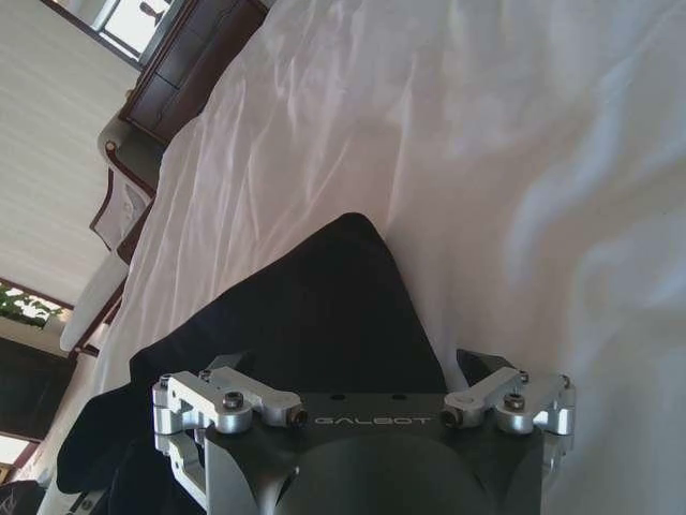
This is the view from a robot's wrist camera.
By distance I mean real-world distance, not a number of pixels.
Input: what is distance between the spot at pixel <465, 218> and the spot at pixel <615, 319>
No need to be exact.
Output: Looks like 0.11 m.
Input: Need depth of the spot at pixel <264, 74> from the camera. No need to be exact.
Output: I'd estimate 0.90 m.
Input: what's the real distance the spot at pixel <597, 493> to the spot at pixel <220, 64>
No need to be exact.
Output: Straight line: 3.04 m.
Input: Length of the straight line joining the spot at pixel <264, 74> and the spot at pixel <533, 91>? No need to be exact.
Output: Approximately 0.75 m.
